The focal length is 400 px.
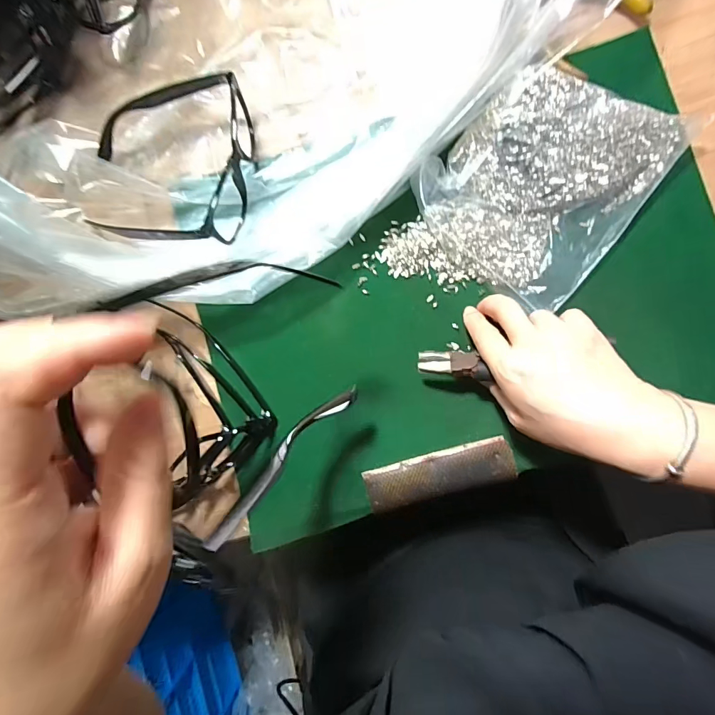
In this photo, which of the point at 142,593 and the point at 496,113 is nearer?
the point at 142,593

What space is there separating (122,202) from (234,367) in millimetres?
183

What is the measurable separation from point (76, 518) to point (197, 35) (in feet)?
1.416

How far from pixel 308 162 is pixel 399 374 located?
191 millimetres

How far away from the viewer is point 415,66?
12.68 inches

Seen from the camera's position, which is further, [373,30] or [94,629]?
[373,30]

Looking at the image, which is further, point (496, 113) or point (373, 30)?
point (373, 30)

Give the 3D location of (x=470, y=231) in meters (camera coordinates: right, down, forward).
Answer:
(0.091, -0.102, 0.321)

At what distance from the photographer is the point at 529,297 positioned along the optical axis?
0.315 m

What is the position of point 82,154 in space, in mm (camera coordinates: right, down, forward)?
(-244, -180, 352)

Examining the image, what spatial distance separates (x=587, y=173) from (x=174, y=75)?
366mm

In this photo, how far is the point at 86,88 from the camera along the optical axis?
383mm

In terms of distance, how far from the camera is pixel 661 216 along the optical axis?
30.7 centimetres

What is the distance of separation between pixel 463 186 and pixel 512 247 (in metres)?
0.062

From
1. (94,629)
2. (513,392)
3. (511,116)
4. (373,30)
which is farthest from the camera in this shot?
(373,30)

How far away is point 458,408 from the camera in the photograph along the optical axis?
1.061 feet

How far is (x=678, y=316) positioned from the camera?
308mm

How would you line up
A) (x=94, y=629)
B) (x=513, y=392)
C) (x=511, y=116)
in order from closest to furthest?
(x=94, y=629), (x=513, y=392), (x=511, y=116)

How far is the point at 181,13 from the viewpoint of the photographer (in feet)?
1.225

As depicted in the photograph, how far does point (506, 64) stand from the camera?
0.277 meters

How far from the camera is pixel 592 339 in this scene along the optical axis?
0.253 m

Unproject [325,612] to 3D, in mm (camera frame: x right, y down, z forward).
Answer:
(-34, 276, 429)

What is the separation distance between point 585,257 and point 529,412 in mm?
142
